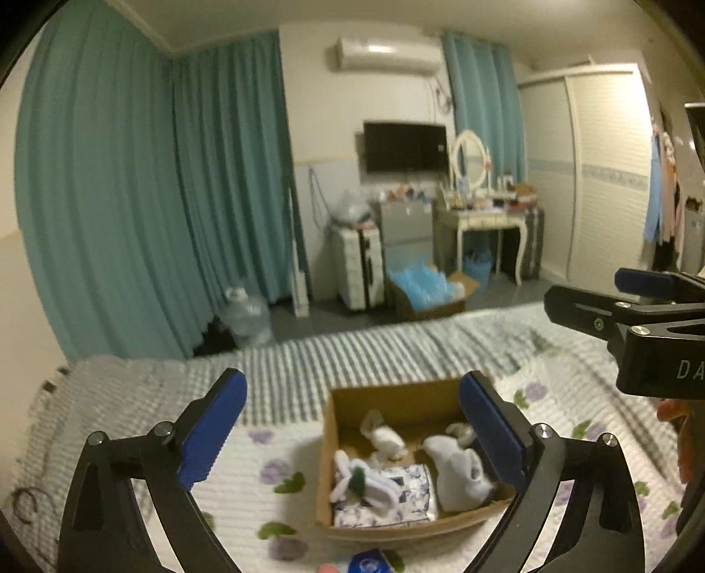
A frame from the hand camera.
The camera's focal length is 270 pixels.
Give me the depth of the point at <256, 80>.
[1] 525 centimetres
[2] 354 centimetres
[3] 239 centimetres
[4] 161 centimetres
[4] 161 centimetres
Any idea how far the point at <272, 448> is from the point at <294, 394>?
[1] 7 centimetres
[2] 12 centimetres
[2] 12 centimetres
Which is the closer of the two, the point at <188, 95> or the point at <272, 448>?
[1] the point at <272, 448>
[2] the point at <188, 95>
[1] the point at <272, 448>
The point at <294, 394> vs the point at <215, 309>, which is nearer the lens?
[1] the point at <294, 394>
[2] the point at <215, 309>
[1] the point at <294, 394>
